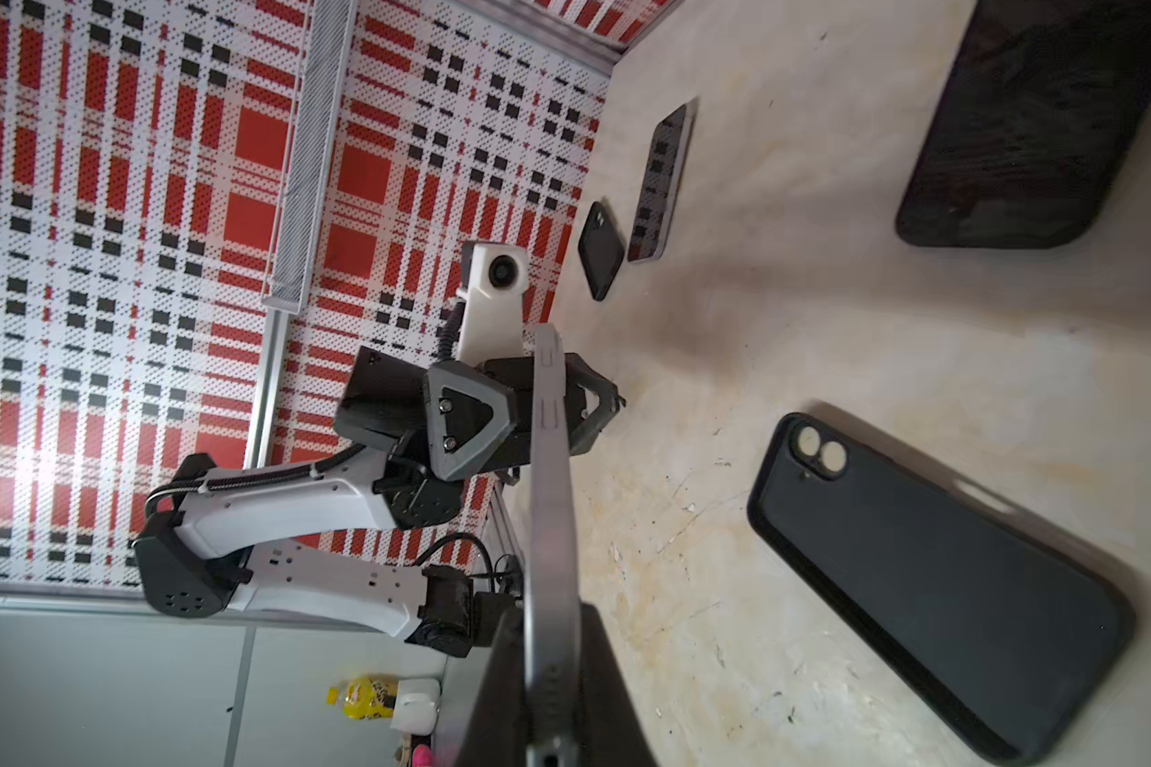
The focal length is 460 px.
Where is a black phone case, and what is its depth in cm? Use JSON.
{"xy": [1002, 630], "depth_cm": 17.2}
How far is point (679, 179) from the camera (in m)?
0.469
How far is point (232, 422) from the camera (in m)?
0.765
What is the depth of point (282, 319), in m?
0.732
